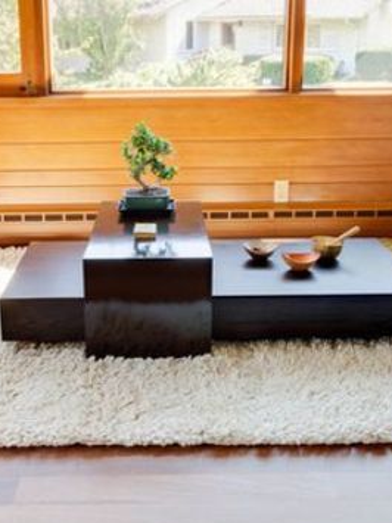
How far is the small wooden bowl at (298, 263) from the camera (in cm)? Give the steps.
Edges: (283, 259), (318, 259)
Physical size ~ 13.0 cm
Size in pixels = 318 - 283 = 35 px
Focal length ~ 900 px
Depth = focal length * physical size / size in pixels = 900 * 13.0 / 35 = 334.3 cm
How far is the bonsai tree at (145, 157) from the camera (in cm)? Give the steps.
Edges: (142, 123), (142, 192)
Physical size ~ 27.4 cm
Size in pixels = 192 - 123 = 69 px
Depth = focal length * physical size / size in pixels = 900 * 27.4 / 69 = 357.4 cm
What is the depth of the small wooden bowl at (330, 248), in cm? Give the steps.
Edges: (312, 247), (343, 247)
Physical size ~ 11.8 cm
Size in pixels = 343 - 312 = 31 px
Depth = focal length * physical size / size in pixels = 900 * 11.8 / 31 = 342.6 cm
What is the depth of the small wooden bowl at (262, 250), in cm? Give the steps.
Edges: (243, 246), (278, 246)
Physical size ~ 13.4 cm
Size in pixels = 278 - 243 = 35 px
Depth = focal length * physical size / size in pixels = 900 * 13.4 / 35 = 344.6 cm
